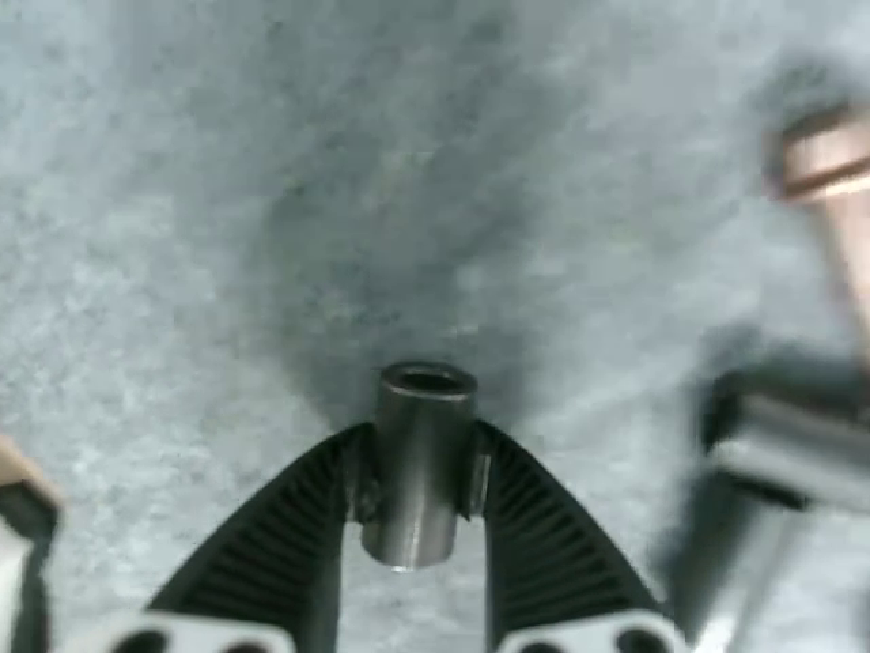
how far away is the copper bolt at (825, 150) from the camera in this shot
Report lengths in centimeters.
9.4 cm
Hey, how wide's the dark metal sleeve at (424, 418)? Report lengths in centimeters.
1.6 cm
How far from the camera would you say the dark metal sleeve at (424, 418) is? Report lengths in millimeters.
107 mm
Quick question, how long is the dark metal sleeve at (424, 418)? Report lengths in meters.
0.038 m
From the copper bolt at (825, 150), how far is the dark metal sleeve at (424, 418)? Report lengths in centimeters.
7.7 cm
